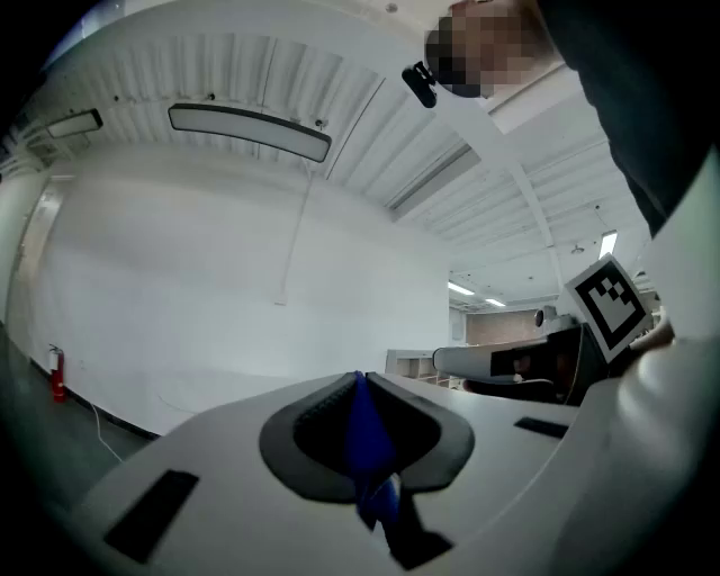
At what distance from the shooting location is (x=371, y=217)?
1.733 meters

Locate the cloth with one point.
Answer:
(362,433)

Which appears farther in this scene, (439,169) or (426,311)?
(426,311)

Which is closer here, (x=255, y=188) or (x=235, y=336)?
(x=235, y=336)

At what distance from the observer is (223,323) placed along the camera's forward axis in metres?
0.976

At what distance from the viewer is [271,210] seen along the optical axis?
125.0cm

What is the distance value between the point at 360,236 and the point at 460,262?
90.02 inches

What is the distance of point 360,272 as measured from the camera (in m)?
1.549

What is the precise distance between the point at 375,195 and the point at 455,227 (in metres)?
1.152

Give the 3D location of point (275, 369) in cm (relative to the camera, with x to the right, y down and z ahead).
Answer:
(-59.7, 57.0, 108.5)

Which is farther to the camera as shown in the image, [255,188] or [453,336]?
[453,336]

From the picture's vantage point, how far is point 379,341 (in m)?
1.526

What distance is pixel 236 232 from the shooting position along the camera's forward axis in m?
1.100

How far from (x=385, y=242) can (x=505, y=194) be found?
4.582 feet

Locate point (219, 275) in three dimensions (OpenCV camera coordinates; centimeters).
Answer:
(-97.9, -10.8, 100.8)

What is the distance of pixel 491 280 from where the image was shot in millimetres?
3436

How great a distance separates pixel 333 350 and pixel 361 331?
0.297 metres

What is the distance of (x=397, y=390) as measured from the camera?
0.082 meters
